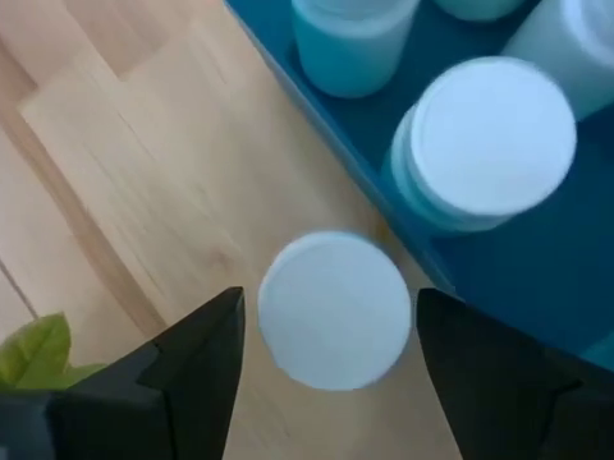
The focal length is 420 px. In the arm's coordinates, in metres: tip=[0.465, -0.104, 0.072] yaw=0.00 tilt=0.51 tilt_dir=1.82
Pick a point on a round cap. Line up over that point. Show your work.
Round cap: at (271, 313)
Where the gripper would land: (333, 306)
Gap right in the picture ~ -0.013 m
Gap up in the picture ~ -0.002 m
Picture right, in the arm's axes = (cos(yaw), sin(yaw)) = (cos(0.00), sin(0.00)) = (1.000, 0.000)
Picture up, in the arm's axes = (-sin(yaw), cos(yaw)) = (0.000, 1.000)
Move = gap right * picture right + gap up * picture up = -0.013 * (1.000, 0.000) + (-0.002) * (0.000, 1.000) = (-0.013, -0.002) m
New position = tip + move = (0.465, -0.104) + (-0.013, -0.002) = (0.452, -0.106) m
Distance to move = sqrt((-0.013)**2 + (-0.002)**2) = 0.013 m
Lined up before moving (within 0.02 m)? 0.013 < 0.02, so yes
